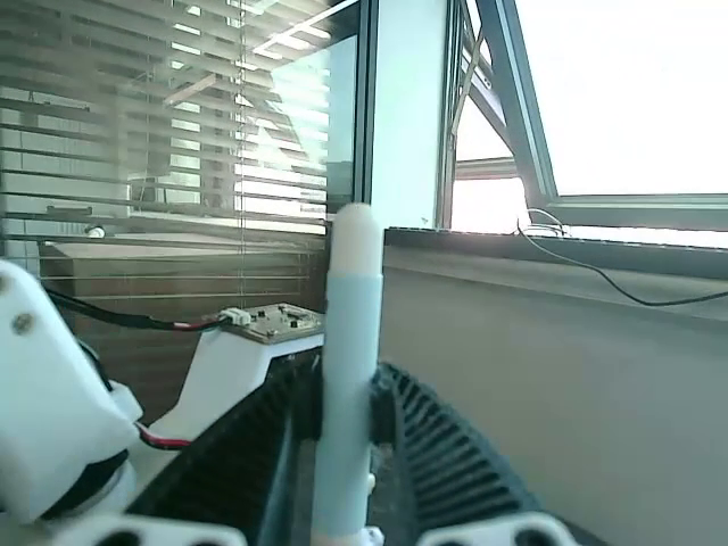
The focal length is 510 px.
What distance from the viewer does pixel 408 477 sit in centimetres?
8.9

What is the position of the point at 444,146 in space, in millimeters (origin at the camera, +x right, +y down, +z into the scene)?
(110, -205, 826)

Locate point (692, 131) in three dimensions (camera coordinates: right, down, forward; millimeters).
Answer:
(379, -170, 616)

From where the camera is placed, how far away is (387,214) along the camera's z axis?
778 millimetres

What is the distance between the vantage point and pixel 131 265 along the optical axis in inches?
23.84

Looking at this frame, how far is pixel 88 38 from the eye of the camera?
55.6 centimetres

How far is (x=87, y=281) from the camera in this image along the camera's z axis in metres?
0.579

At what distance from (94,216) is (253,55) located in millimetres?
283

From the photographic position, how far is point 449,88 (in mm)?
816

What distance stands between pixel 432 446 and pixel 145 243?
1.947 ft

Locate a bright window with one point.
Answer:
(615, 91)

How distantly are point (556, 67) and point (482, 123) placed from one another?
0.496 ft

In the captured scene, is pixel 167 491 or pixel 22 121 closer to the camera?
pixel 167 491

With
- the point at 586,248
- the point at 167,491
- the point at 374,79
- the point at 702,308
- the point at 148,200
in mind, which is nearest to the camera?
the point at 167,491

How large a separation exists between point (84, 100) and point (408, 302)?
0.452 m

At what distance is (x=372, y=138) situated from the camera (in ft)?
2.461

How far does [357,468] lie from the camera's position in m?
0.122

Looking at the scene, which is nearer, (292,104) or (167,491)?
(167,491)
